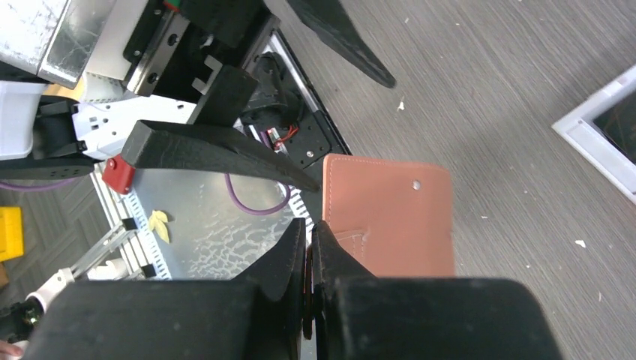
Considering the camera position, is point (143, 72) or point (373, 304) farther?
point (143, 72)

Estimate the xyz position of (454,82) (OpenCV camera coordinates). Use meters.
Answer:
(0.190, -0.137, 0.437)

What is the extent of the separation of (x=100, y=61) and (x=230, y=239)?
0.502 meters

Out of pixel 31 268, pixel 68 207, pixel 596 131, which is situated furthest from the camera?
pixel 31 268

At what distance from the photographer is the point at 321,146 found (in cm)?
51.7

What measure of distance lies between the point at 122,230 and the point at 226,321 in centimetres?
80.5

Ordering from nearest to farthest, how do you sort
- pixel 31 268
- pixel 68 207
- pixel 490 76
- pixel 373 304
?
pixel 373 304 → pixel 490 76 → pixel 68 207 → pixel 31 268

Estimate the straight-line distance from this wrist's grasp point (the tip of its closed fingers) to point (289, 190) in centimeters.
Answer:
40.7

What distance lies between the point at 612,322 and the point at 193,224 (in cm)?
65.7

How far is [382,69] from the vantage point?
7.75 inches

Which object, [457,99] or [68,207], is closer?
[457,99]

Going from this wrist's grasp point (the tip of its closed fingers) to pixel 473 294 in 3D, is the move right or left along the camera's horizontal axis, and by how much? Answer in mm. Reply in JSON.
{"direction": "right", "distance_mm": 19}

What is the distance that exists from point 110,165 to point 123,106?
0.388 meters

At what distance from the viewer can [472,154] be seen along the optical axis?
432 millimetres

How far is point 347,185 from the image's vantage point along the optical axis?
18.0 centimetres

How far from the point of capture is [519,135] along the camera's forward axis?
40.7 cm

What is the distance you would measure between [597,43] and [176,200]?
709mm

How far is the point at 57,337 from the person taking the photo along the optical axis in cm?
3.0

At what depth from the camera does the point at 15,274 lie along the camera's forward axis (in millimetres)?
2652

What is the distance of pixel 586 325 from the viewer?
38.6 centimetres

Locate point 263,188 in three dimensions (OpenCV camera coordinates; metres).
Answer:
(-0.089, 0.008, 0.577)

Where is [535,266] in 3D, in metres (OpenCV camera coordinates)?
(0.280, 0.104, 0.406)

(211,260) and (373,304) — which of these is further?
(211,260)

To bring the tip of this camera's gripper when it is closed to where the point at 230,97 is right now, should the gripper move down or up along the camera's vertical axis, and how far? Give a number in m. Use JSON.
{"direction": "up", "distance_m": 0.071}

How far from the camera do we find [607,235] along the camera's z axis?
0.374 meters

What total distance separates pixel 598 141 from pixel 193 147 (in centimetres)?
40.3

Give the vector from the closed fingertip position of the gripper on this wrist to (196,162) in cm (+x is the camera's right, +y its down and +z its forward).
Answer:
(-5.8, -2.9, 2.0)
